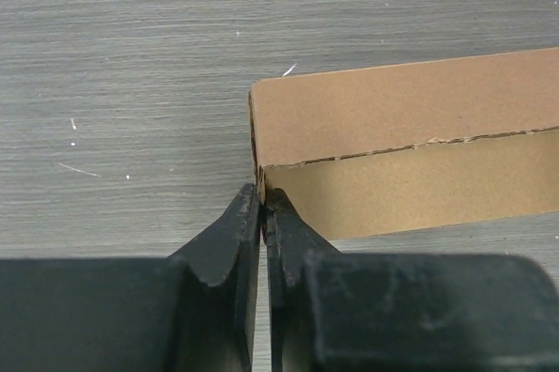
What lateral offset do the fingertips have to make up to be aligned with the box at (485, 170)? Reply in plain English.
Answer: Just about 8.8 cm to the right.
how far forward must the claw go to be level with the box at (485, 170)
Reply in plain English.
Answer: It's 1.4 cm.
